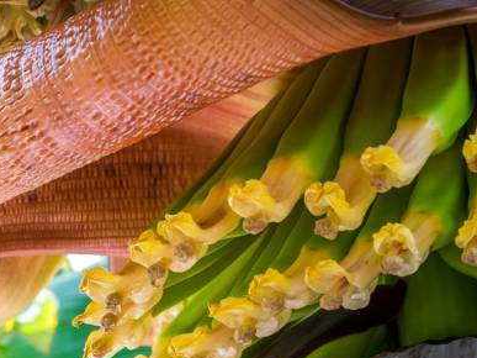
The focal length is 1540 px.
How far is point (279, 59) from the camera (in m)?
0.610
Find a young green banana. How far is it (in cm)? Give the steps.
Pixel: (213, 206)
Opposite edges: (157, 270), (322, 61)
Apparent span = √((322 − 157)² + (270 − 61)²) = 266 px
Physical span ≈ 11.7 cm
Distance from the camera = focal length × physical span / apparent span = 1540 × 11.7 / 266 = 67.7 cm
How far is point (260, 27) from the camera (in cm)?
59.3
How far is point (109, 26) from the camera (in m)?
0.625
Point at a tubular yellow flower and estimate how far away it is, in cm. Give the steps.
Pixel: (402, 153)
Opposite edges: (371, 182), (434, 124)
Apparent span = √((434 − 371)² + (182 − 124)²) = 86 px
Physical span ≈ 3.5 cm
Distance from the camera = focal length × physical span / apparent span = 1540 × 3.5 / 86 = 62.7 cm
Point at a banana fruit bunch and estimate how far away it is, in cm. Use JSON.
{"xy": [334, 206], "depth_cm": 62.8}
